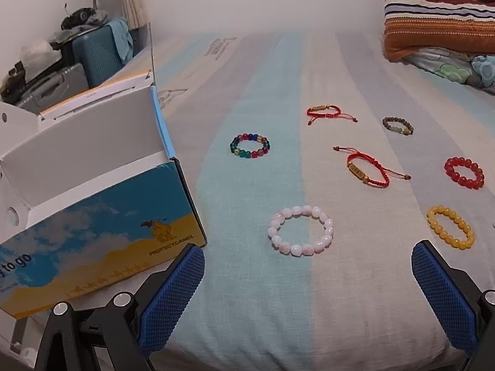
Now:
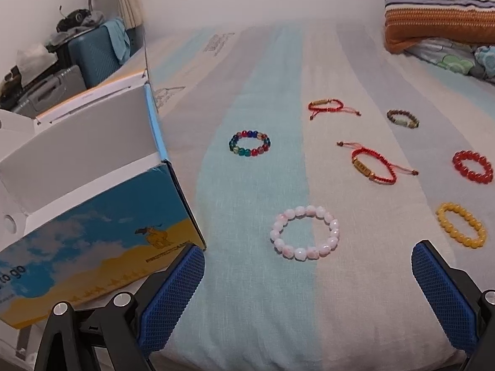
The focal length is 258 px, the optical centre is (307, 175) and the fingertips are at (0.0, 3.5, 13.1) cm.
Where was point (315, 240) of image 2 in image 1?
[310, 238]
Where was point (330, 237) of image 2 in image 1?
[324, 235]
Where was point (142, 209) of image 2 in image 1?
[148, 204]
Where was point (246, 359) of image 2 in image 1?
[242, 350]
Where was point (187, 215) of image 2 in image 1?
[191, 210]
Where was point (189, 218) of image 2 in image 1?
[192, 213]
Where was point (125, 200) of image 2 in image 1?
[133, 194]
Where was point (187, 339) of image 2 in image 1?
[186, 330]
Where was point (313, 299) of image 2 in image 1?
[308, 295]
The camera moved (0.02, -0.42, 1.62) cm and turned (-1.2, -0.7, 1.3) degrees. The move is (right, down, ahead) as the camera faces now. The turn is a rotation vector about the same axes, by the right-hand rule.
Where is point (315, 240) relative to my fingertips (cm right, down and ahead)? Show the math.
Match in image 1: (310, 238)
Lens distortion: small
With the camera's turn undone = (310, 238) rotated by (1.2, 0.7, -1.3) degrees = (314, 232)
Shift in y = 232 - 240 = -8 px, too small to triangulate
Depth ≈ 25.9 cm
Right of the camera = (x - centre x) * depth / focal length = (315 - 307) * 25.9 / 258 = 0.8 cm
Down from the camera = (y - centre y) * depth / focal length = (240 - 175) * 25.9 / 258 = 6.5 cm
From the fingertips = (right, down, depth) - fingertips = (0.8, 6.5, 25.9) - (0.0, 3.5, 13.1) = (0.8, 3.0, 12.8) cm
Between the fingers? no
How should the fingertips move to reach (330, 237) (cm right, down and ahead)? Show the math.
Match in image 1: (324, 235)
Lens distortion: small
With the camera's turn undone = (324, 235) rotated by (1.2, 0.7, -1.3) degrees = (328, 229)
Shift in y = 229 - 237 = -8 px, too small to triangulate
Depth ≈ 25.8 cm
Right of the camera = (x - centre x) * depth / focal length = (330 - 307) * 25.8 / 258 = 2.3 cm
Down from the camera = (y - centre y) * depth / focal length = (237 - 175) * 25.8 / 258 = 6.2 cm
From the fingertips = (right, down, depth) - fingertips = (2.3, 6.2, 25.8) - (0.0, 3.5, 13.1) = (2.3, 2.7, 12.7) cm
Between the fingers? no
